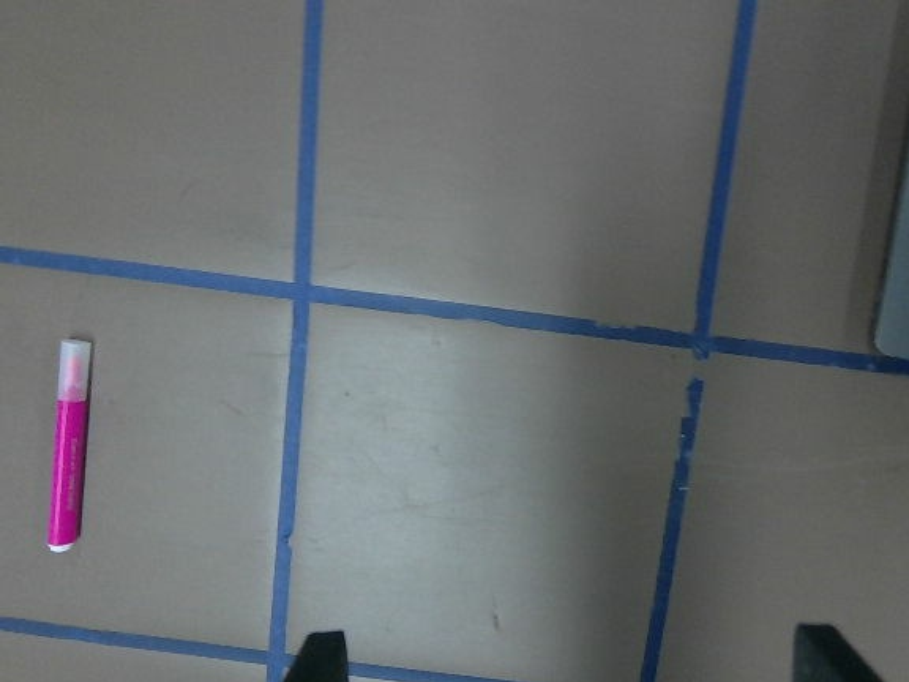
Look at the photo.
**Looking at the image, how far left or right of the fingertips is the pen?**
Left 11.1 inches

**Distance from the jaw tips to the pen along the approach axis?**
About 11.2 inches

